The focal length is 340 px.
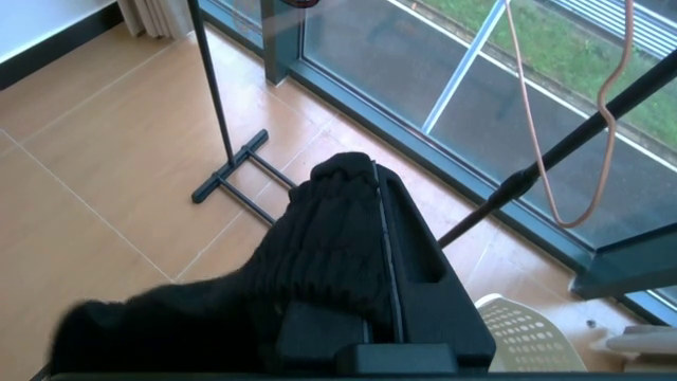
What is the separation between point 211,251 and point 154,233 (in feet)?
0.66

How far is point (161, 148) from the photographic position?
4.278 feet

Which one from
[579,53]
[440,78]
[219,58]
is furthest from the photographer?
[219,58]

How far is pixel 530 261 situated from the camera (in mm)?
1208

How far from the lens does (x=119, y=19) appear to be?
153.7cm

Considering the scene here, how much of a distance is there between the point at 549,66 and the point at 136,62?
1537mm

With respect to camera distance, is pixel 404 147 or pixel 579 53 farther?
pixel 404 147

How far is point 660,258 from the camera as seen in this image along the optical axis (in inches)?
37.06

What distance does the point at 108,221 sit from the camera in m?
1.15

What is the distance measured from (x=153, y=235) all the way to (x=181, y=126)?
17.83 inches

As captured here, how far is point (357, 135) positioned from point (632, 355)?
1172 millimetres

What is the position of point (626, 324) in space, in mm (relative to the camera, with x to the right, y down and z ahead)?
(989, 459, 1157)

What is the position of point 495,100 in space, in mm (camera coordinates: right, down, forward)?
(473, -267, 1018)

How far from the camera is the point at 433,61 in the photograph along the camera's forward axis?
3.450 ft

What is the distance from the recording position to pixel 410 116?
1296 millimetres

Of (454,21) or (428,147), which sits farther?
(428,147)

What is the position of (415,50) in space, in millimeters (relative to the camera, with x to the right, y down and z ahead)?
(243, -432, 1061)

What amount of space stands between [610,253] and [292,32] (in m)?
1.38

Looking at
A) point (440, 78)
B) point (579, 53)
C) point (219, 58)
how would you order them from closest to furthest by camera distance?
point (579, 53), point (440, 78), point (219, 58)

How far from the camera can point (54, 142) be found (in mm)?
1250

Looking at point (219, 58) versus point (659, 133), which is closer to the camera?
point (659, 133)

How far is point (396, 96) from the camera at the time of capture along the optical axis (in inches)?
49.61

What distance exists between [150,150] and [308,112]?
2.027 ft
